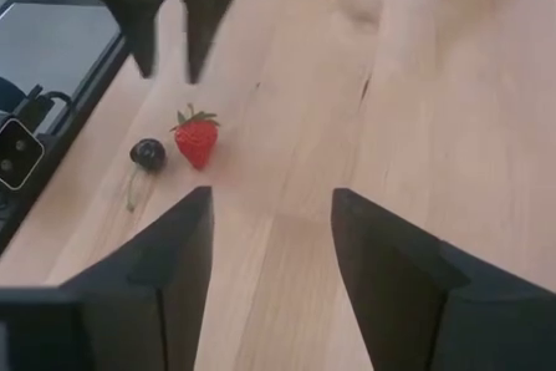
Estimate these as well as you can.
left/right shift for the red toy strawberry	left 4.0 cm
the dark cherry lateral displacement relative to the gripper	left 7.7 cm
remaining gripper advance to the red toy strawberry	18.4 cm
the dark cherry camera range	30.2 cm
